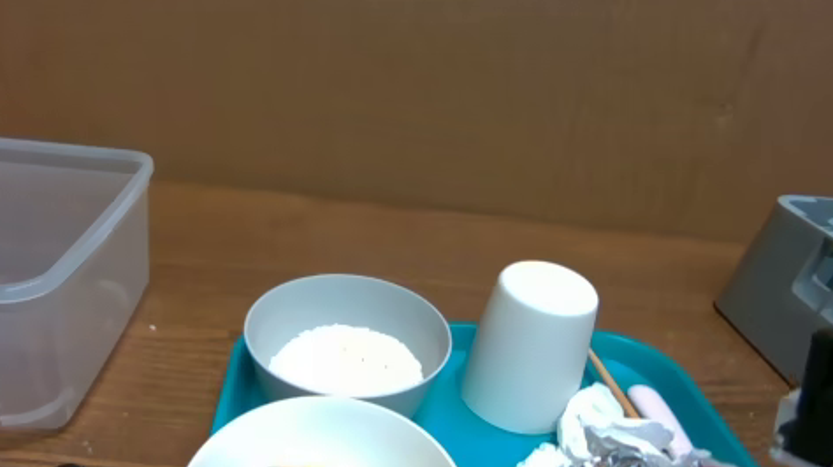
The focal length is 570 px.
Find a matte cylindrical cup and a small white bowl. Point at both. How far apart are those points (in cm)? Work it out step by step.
Matte cylindrical cup: at (521, 383), depth: about 32.5 cm
Small white bowl: at (329, 432), depth: about 28.3 cm
Difference in the image plane: about 10.7 cm
Depth difference = 32.5 - 28.3 = 4.2 cm
Total distance = sqrt(difference in the image plane^2 + depth difference^2) = sqrt(10.7^2 + 4.2^2) = 11.5 cm
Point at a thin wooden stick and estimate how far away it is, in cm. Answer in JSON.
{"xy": [615, 390], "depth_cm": 35.0}
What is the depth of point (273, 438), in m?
0.275
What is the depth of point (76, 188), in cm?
39.1
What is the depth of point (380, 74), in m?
0.547
